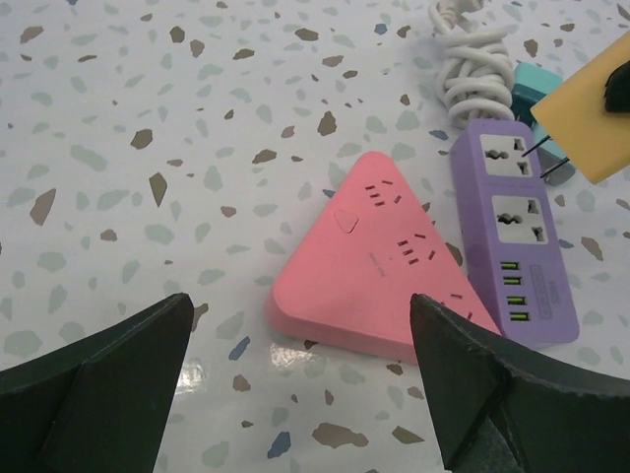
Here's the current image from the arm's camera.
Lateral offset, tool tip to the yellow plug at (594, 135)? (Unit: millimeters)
right: 115 mm
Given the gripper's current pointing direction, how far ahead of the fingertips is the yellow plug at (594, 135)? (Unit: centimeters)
~4.7 cm
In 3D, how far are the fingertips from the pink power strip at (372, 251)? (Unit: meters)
~0.085 m
